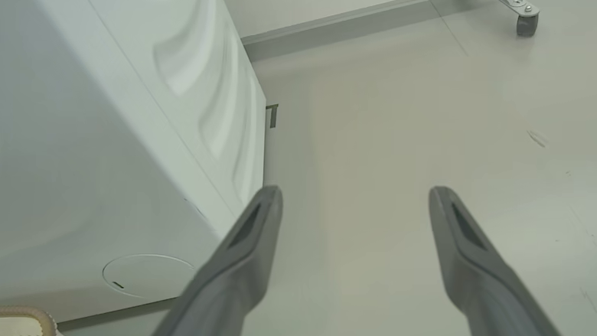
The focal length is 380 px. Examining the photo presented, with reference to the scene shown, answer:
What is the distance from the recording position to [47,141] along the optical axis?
324 millimetres

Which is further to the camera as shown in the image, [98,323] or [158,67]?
[98,323]

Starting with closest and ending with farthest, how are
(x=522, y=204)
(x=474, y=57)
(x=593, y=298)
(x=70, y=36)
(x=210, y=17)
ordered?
(x=70, y=36)
(x=593, y=298)
(x=522, y=204)
(x=210, y=17)
(x=474, y=57)

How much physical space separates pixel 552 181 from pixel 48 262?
0.63 m

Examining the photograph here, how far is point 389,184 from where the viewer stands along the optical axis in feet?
1.88

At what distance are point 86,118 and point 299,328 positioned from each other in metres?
0.31

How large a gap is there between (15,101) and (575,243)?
0.57 metres

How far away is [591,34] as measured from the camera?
0.70 metres

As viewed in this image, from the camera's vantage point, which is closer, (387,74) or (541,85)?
(541,85)

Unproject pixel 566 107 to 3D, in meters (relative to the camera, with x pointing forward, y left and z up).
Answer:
(0.581, -0.442, 0.102)

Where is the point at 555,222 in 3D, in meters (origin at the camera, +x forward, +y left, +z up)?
(0.441, -0.327, -0.068)

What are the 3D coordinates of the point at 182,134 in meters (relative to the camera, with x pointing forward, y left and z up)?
(0.401, 0.117, 0.034)

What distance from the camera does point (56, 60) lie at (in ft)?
0.93

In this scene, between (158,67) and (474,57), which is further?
(474,57)

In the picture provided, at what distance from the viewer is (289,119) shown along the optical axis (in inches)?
30.81

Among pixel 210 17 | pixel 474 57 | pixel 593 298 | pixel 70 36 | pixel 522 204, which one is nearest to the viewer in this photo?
pixel 70 36

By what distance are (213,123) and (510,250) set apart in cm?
40.5

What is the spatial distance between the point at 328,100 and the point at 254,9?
0.27 metres

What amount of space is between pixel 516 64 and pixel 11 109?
0.77 m

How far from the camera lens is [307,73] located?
2.948 ft

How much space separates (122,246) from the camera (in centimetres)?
41.6

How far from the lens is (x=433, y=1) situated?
39.28 inches

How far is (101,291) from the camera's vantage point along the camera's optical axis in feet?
1.54
